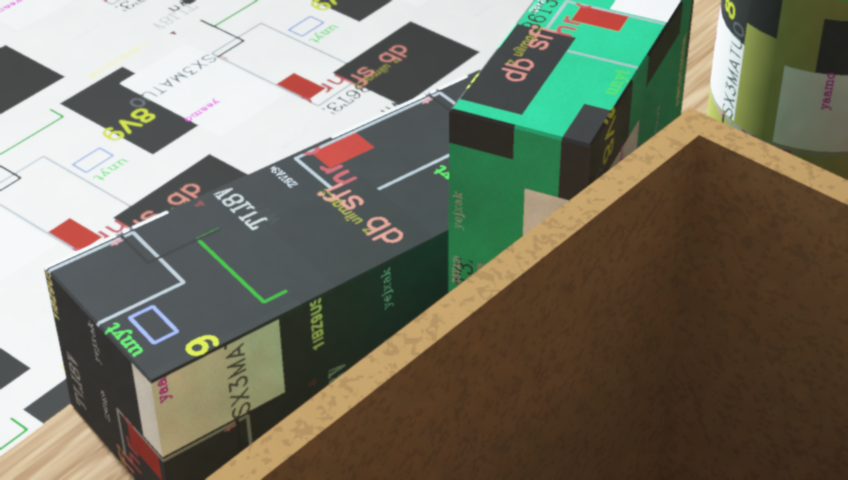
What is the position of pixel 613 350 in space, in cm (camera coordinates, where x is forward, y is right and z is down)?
(46.9, 5.3, 3.1)

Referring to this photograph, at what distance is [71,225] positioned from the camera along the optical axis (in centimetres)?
192.1

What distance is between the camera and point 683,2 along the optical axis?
49.9 centimetres

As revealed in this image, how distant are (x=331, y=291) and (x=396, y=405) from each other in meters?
0.172

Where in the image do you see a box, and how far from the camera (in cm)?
(256, 292), 55.6 cm

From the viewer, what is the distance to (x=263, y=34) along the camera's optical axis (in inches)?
87.61

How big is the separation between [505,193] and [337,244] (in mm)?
121

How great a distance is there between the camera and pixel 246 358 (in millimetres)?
547

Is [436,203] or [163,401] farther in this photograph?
[436,203]

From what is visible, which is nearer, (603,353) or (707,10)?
(603,353)

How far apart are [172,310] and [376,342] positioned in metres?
0.077

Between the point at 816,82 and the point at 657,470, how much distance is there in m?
0.144

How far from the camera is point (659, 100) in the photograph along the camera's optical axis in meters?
0.505

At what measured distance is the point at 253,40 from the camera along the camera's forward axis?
87.18 inches

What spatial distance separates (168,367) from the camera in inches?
20.81

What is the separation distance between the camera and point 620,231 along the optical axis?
17.29 inches

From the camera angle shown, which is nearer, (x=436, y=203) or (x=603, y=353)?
(x=603, y=353)

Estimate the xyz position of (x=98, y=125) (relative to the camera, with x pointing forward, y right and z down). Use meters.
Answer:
(2.070, -0.403, -0.142)
